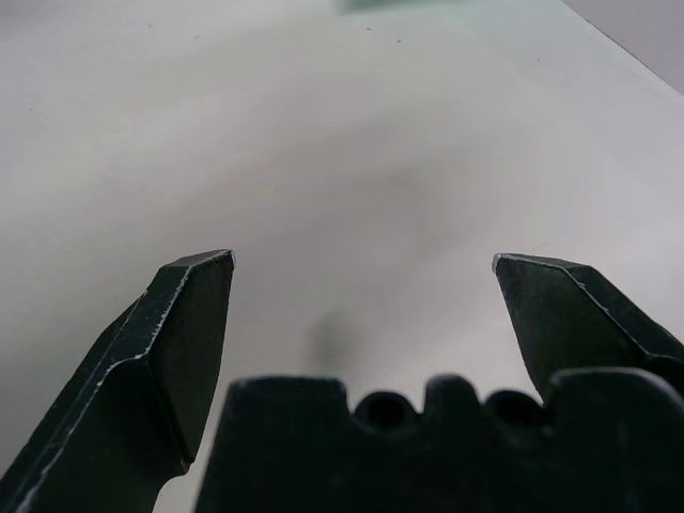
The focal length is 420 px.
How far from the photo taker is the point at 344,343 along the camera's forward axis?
0.457 ft

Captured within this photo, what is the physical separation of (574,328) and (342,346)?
80mm

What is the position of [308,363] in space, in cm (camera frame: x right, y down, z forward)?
(-0.9, 3.5, 13.7)

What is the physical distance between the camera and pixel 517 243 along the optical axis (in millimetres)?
157

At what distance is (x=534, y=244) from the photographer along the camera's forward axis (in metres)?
0.158

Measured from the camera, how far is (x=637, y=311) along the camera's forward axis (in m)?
0.066

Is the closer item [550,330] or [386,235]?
[550,330]

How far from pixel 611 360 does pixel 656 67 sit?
220 mm

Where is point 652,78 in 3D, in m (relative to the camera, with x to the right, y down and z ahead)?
(0.158, -0.089, 0.210)

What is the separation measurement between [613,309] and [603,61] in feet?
0.673

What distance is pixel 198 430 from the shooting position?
0.228 ft

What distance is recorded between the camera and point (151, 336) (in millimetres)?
60

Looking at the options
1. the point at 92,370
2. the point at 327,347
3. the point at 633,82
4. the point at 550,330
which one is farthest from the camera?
the point at 633,82

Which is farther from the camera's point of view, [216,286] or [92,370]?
[216,286]

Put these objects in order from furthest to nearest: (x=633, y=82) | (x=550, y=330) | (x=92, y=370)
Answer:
(x=633, y=82) > (x=550, y=330) > (x=92, y=370)

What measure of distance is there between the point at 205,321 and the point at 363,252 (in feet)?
0.283

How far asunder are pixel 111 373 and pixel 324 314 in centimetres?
9.1

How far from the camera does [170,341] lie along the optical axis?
0.063 m

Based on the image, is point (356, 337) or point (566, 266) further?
point (356, 337)

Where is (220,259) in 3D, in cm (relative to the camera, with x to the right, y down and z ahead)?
(-2.4, 0.1, 8.8)

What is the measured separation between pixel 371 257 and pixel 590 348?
9.2 centimetres

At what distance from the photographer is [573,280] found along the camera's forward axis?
7.2cm

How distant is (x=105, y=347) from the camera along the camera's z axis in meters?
0.062
